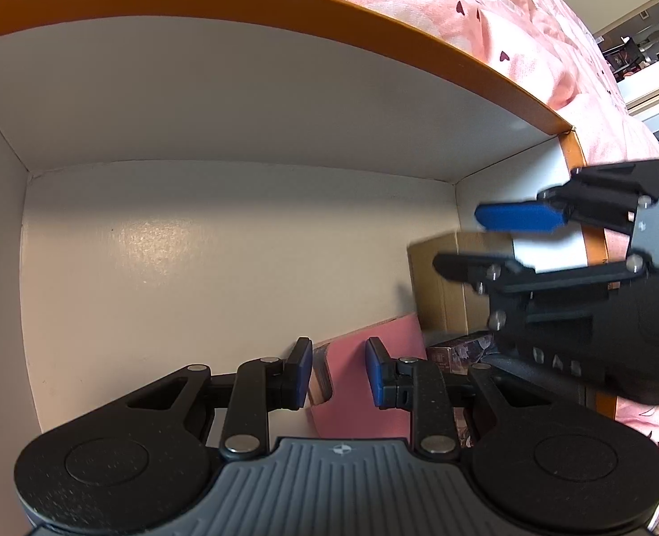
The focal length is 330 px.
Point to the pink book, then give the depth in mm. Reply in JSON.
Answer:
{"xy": [362, 397], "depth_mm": 146}

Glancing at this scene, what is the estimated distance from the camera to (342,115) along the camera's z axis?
0.460ft

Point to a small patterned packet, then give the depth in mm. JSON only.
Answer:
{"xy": [463, 349], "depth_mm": 188}

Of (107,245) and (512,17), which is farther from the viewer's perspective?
(512,17)

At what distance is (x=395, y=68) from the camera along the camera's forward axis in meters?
0.11

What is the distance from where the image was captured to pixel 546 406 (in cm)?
6.3

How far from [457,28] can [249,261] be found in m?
0.25

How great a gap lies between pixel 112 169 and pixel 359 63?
12.9 centimetres

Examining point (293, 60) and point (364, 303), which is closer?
point (293, 60)

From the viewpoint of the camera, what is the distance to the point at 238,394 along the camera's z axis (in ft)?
0.27

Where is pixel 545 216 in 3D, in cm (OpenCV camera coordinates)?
(11.5, -2.7, 15.1)

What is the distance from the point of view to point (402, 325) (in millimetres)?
168

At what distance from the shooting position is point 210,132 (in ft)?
0.45

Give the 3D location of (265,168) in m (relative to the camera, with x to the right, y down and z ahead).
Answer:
(-0.036, -0.056, 0.180)

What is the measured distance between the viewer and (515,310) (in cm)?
11.4

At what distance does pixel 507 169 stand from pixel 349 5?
0.18 m

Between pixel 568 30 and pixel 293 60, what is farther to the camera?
pixel 568 30

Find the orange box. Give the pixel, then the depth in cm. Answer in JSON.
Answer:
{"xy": [294, 8], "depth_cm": 7.3}

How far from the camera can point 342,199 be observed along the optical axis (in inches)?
7.92

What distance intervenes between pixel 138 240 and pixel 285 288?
8.0cm
